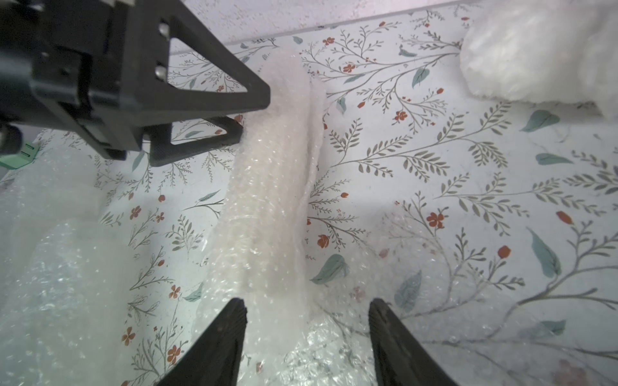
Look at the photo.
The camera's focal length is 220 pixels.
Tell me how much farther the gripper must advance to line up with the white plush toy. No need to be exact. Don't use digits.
twelve centimetres
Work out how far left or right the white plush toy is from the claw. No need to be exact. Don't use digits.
right: seventeen centimetres
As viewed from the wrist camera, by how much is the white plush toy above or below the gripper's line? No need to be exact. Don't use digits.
up: ten centimetres
